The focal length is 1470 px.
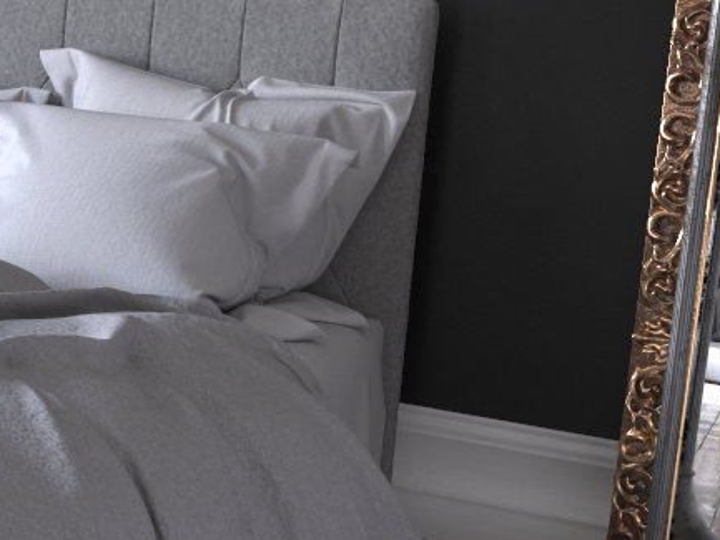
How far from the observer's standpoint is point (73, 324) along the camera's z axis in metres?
2.41

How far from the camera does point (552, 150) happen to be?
3392 millimetres

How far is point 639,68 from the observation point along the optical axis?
3.32 m

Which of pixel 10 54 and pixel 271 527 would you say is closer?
pixel 271 527

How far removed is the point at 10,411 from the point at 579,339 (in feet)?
5.77

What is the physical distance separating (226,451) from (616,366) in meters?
1.37

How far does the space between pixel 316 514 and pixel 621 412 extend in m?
1.23

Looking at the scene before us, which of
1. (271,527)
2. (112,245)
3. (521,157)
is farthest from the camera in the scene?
(521,157)

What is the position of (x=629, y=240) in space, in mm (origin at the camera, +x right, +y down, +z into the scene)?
(596, -68, 3375)

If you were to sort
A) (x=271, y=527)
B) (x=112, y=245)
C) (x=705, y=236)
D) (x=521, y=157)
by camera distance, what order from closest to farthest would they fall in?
(x=271, y=527), (x=112, y=245), (x=705, y=236), (x=521, y=157)

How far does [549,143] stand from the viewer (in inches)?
134

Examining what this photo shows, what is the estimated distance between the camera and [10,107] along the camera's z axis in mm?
3184

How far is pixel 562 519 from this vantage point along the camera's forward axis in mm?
3475

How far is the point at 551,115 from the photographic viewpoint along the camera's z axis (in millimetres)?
3383

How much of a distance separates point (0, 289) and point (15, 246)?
0.28 metres

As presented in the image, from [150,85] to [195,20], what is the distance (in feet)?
0.73

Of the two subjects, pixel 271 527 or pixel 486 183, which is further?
pixel 486 183

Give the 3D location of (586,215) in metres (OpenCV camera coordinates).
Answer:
(0.50, -0.12, 3.39)

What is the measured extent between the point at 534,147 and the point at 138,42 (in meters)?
0.95

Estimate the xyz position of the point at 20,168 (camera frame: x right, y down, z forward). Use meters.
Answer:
(-0.69, -0.21, 2.97)

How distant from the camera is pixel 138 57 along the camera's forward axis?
11.3ft

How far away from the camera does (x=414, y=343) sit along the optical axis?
140 inches
